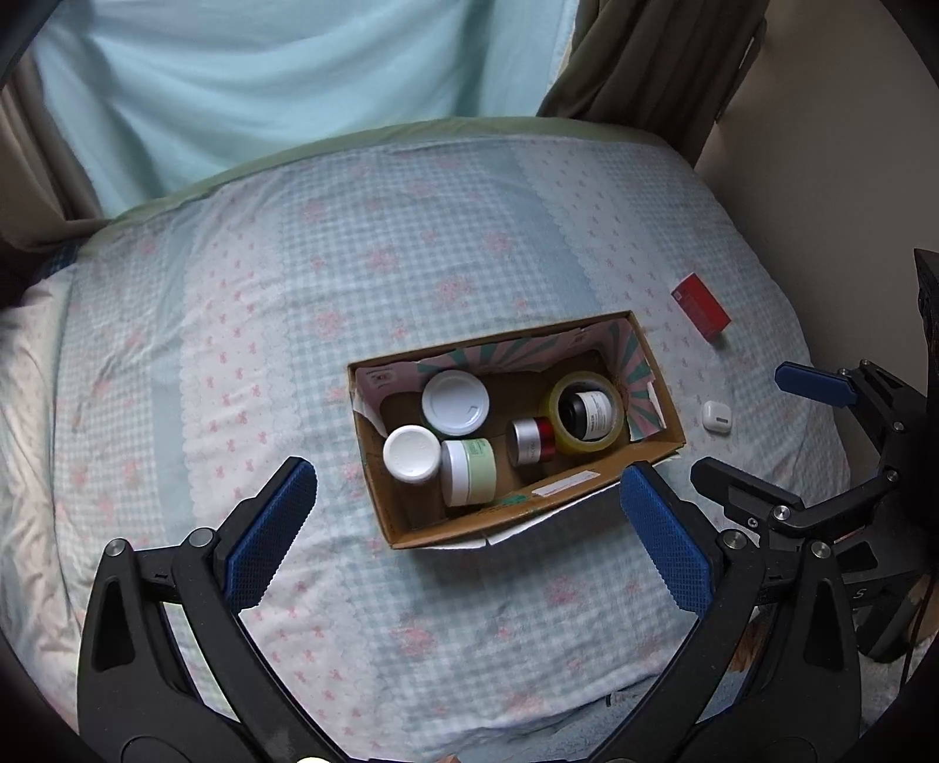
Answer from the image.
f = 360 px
**Physically speaking, which is wider, the white-lidded jar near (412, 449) or the yellow tape roll?**
The yellow tape roll.

**To place the red carton near (692, 295) at the cardboard box near (412, 515), would a person move it down or up in the picture?**
Down.

**Compared with the yellow tape roll, which side is the cardboard box near (412, 515) on in the image, left or right?**
Left.

